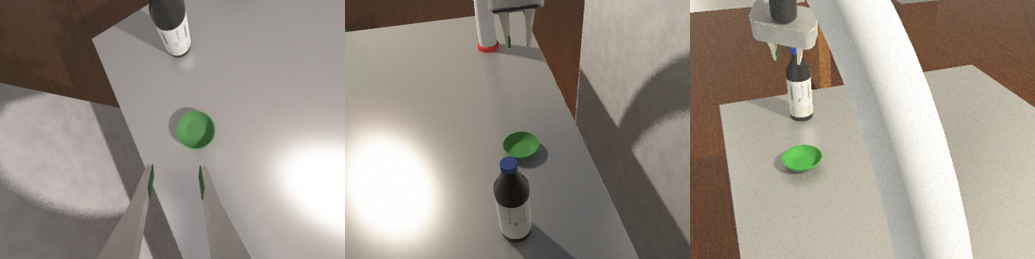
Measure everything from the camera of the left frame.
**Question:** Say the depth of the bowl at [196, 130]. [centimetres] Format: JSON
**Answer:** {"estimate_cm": 42.8}

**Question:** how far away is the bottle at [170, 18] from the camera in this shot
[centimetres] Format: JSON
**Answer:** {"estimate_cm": 28.3}

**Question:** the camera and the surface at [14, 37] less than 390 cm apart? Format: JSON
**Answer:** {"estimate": true}

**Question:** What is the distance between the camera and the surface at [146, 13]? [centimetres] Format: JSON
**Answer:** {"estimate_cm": 45.1}

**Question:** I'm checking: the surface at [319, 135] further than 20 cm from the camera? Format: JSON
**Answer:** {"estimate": true}

